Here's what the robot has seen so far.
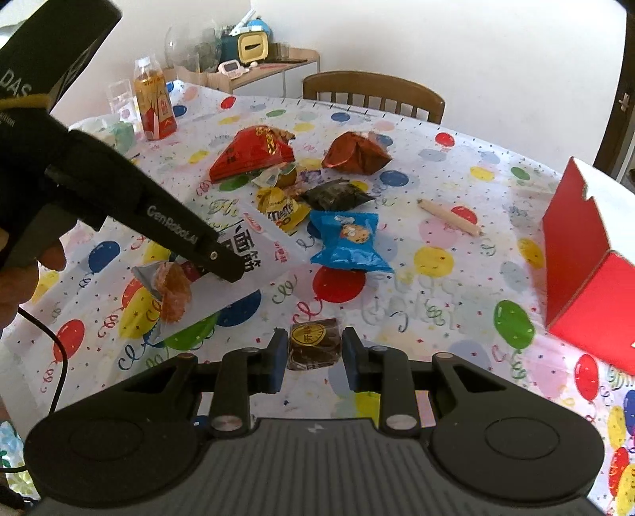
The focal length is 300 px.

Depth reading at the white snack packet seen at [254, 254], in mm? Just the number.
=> 211
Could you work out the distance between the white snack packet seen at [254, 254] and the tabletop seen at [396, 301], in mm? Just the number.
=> 123
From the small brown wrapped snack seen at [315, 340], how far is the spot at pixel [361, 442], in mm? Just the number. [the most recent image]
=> 92
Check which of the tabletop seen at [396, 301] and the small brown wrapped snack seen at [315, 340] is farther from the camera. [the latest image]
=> tabletop
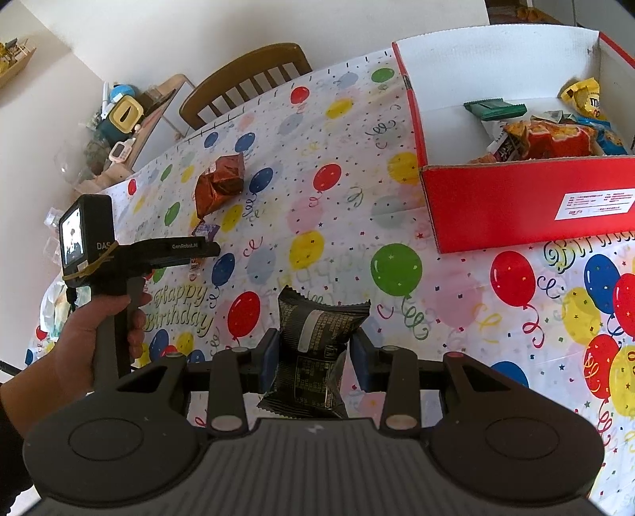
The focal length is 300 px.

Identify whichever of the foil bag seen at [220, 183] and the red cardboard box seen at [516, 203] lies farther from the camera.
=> foil bag
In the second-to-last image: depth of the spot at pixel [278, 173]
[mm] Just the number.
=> 325
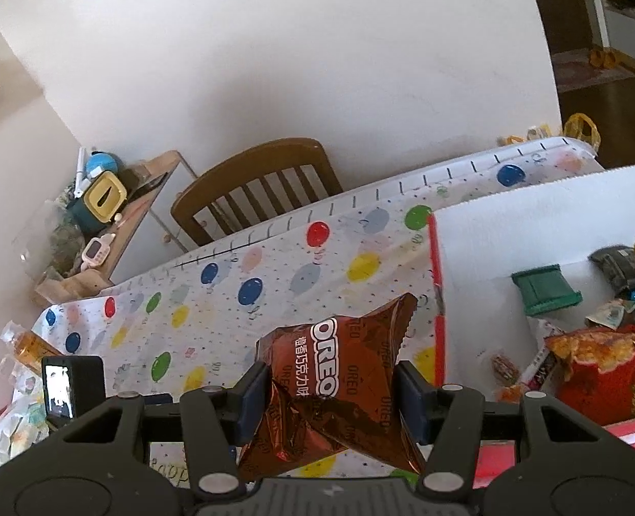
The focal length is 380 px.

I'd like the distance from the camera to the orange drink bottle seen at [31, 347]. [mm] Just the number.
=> 551
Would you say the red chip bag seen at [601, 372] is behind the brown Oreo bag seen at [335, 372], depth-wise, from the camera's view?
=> Yes
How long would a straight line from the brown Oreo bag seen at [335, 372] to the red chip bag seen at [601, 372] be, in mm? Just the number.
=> 198
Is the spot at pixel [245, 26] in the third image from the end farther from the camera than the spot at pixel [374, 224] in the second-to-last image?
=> Yes
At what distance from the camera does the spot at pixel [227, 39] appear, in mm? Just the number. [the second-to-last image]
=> 893
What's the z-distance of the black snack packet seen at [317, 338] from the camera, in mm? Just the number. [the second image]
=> 124
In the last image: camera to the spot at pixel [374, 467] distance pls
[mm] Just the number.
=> 283
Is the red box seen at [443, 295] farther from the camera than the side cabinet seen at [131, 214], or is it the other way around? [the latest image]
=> side cabinet
